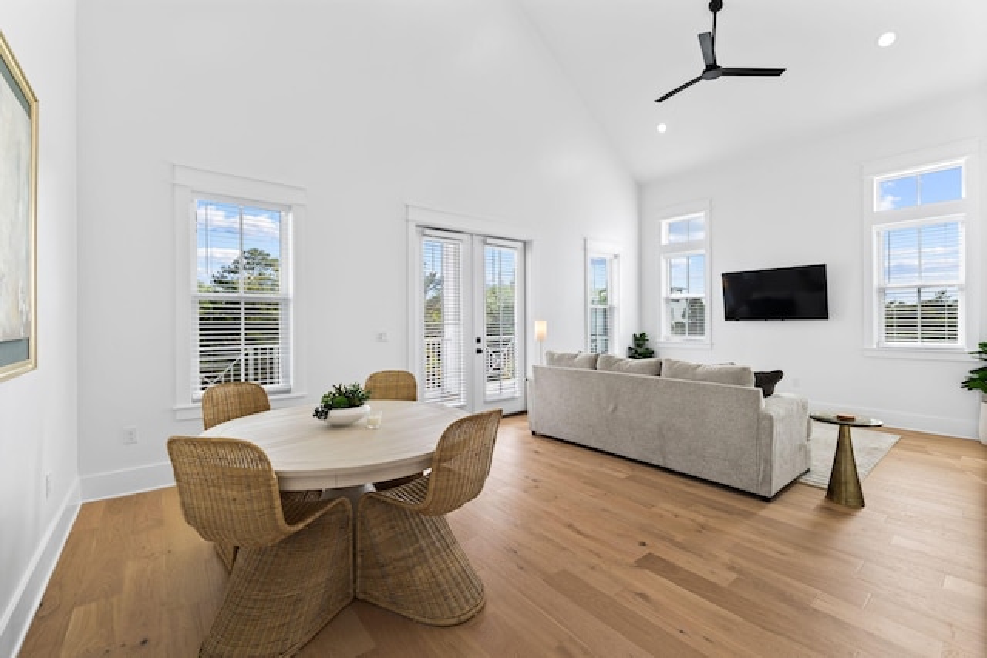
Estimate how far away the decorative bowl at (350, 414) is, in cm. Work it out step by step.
Endpoints: (324, 420), (370, 411)
Actual size ≈ 22.7 cm
Apparent size = sqrt((370 - 324)^2 + (420 - 411)^2) = 47 px
Focal length ≈ 440 px
Distance from the camera = focal length * actual size / apparent size = 440 * 22.7 / 47 = 212.5 cm
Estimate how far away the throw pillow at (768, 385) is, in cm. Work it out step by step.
Endpoints: (753, 376), (783, 376)
Actual size ≈ 22.3 cm
Apparent size = 783 - 753 = 30 px
Distance from the camera = focal length * actual size / apparent size = 440 * 22.3 / 30 = 327.1 cm
